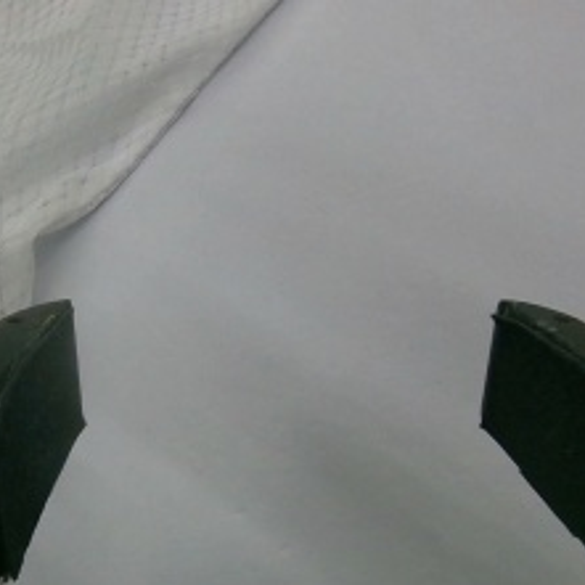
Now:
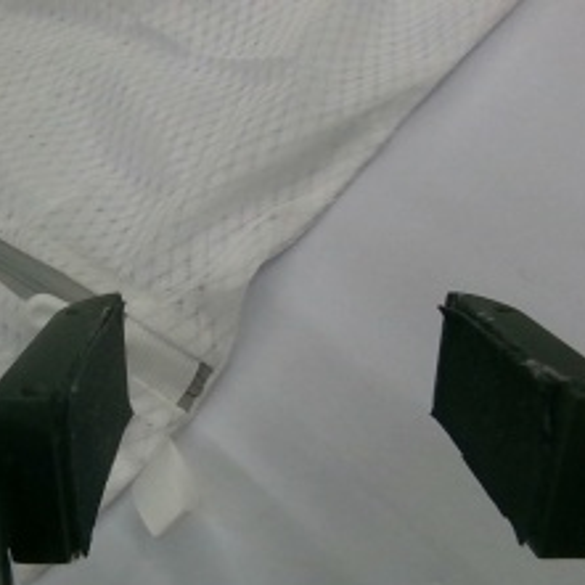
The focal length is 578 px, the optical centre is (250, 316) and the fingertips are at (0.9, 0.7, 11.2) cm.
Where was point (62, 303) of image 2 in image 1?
out of view
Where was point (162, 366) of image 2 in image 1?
out of view
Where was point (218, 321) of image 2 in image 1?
[5, 288]
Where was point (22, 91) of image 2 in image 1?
out of view
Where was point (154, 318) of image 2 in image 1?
out of view
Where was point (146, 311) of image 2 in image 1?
out of view
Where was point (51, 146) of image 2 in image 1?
out of view
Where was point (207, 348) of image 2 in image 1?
out of view
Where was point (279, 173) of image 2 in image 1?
[70, 139]
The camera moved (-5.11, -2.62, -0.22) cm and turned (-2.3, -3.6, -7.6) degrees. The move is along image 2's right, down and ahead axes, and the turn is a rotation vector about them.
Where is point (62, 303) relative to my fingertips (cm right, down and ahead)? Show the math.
In image 1: out of view, so can't triangulate
Depth by eye ≈ 18.2 cm
Right of the camera = (x − centre x) × depth ÷ focal length = (62 − 250) × 18.2 ÷ 578 = -5.9 cm
Down from the camera = (y − centre y) × depth ÷ focal length = (303 − 316) × 18.2 ÷ 578 = -0.4 cm
From the fingertips = (right, down, depth) − fingertips = (-5.9, -0.4, 18.2) − (0.9, 0.7, 11.2) = (-6.8, -1.1, 7.0) cm
Between the fingers? no
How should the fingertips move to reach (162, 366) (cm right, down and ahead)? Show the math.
In image 1: out of view, so can't triangulate
Depth by eye ≈ 16.9 cm
Right of the camera = (x − centre x) × depth ÷ focal length = (162 − 250) × 16.9 ÷ 578 = -2.6 cm
Down from the camera = (y − centre y) × depth ÷ focal length = (366 − 316) × 16.9 ÷ 578 = 1.5 cm
From the fingertips = (right, down, depth) − fingertips = (-2.6, 1.5, 16.9) − (0.9, 0.7, 11.2) = (-3.5, 0.8, 5.7) cm
Between the fingers? no
